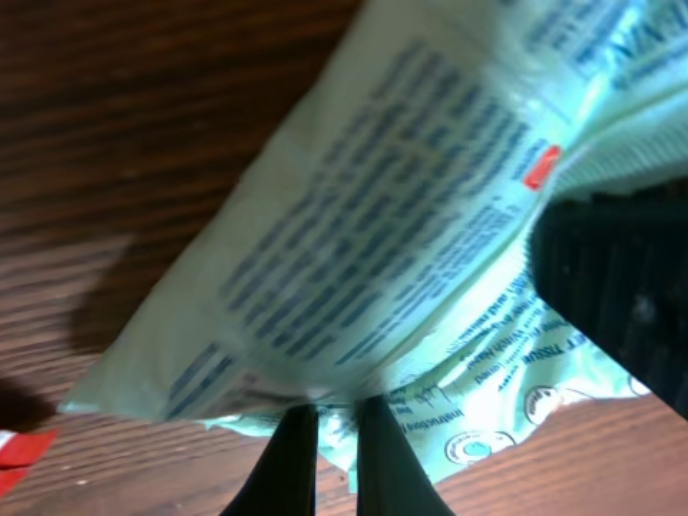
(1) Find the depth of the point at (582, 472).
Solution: 15.9 centimeters.
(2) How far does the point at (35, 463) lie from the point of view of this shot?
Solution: It's roughly 10.4 centimeters from the lens.
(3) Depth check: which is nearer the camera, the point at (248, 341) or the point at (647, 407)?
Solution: Looks like the point at (248, 341).
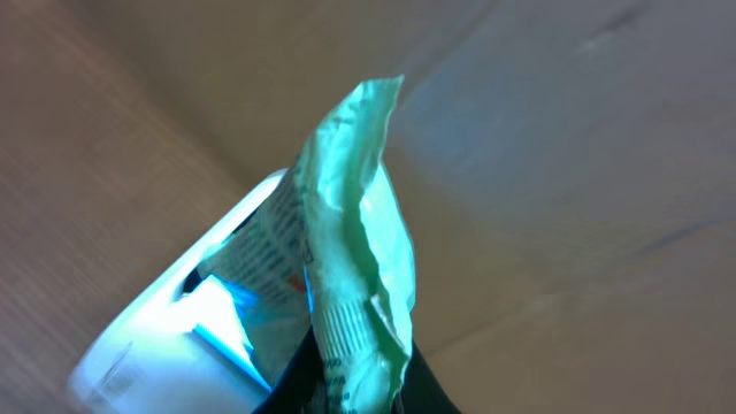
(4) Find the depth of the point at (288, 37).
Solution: 23.1 centimeters.
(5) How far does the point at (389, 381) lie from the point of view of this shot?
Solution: It's roughly 7.2 centimeters from the lens.
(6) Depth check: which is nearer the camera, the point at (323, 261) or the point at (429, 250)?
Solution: Looks like the point at (323, 261).
